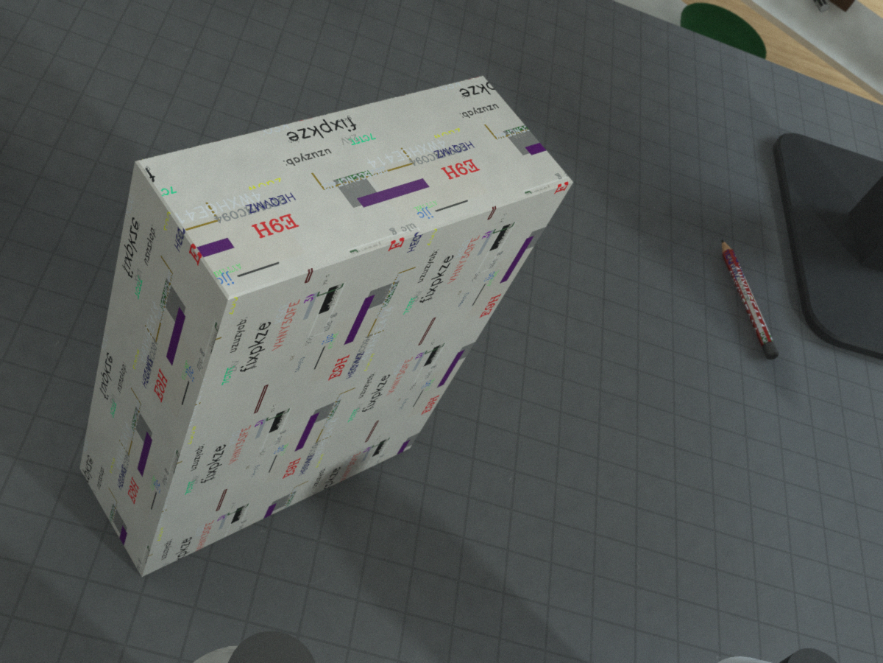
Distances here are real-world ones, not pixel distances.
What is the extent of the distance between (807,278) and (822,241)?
48mm

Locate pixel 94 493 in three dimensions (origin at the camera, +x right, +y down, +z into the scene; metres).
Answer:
(-0.169, 0.079, 0.547)

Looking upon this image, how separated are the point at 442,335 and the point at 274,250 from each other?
143mm

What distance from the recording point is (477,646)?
569mm

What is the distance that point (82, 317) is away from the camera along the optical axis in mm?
605

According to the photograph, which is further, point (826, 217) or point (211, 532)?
point (826, 217)

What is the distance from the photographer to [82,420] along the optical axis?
57.0 centimetres

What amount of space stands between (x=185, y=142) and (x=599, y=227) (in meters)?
0.29

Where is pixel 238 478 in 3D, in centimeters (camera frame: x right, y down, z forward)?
(-9.1, 6.6, 50.3)

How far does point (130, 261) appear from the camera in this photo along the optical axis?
421 millimetres

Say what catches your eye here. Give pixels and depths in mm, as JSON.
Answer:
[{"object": "box", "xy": [302, 306], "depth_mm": 404}]

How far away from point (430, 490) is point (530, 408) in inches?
3.64

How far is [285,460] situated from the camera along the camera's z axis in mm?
521

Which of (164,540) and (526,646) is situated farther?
(526,646)

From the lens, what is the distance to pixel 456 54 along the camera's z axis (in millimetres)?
852

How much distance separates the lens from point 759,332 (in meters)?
0.77

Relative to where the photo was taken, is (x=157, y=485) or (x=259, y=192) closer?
(x=259, y=192)

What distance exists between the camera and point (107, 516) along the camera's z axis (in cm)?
54.3
